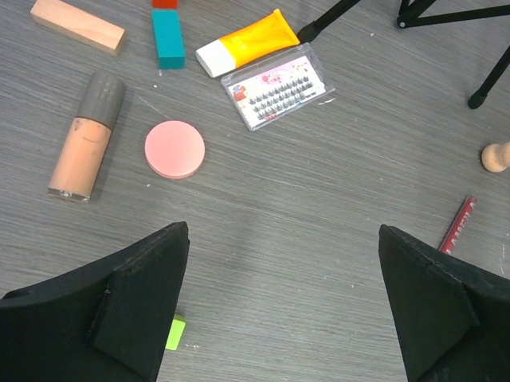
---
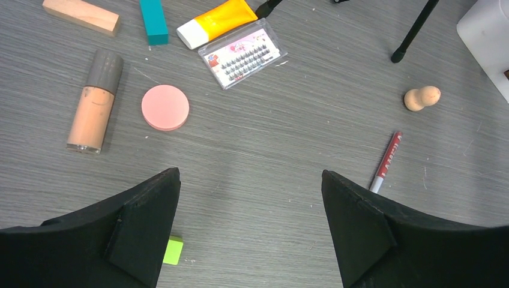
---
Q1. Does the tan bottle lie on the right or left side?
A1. Left.

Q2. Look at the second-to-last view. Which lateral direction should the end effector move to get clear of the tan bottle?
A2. Right.

